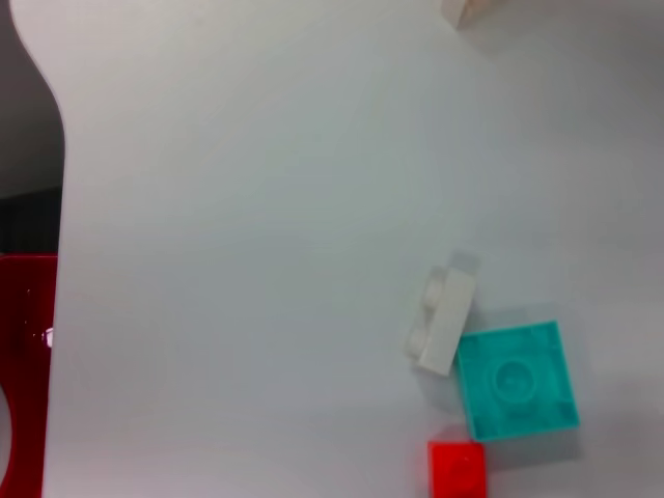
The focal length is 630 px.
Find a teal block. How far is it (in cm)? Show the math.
Location: (516, 379)
Edges: (461, 390), (568, 373)
Span in pixels = sqrt((568 - 461)^2 + (390 - 373)^2) = 108 px
Actual span: about 3.3 cm
Depth = focal length * actual span / span in pixels = 630 * 3.3 / 108 = 19.2 cm
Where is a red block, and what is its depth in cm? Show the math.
Location: (458, 468)
Edges: (427, 468), (486, 468)
Span in pixels = 486 - 427 = 59 px
Actual span: about 1.7 cm
Depth = focal length * actual span / span in pixels = 630 * 1.7 / 59 = 18.2 cm
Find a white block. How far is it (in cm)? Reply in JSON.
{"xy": [442, 320], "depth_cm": 19.1}
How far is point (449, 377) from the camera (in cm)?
19.9
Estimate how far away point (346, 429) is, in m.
0.196
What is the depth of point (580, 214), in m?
0.210
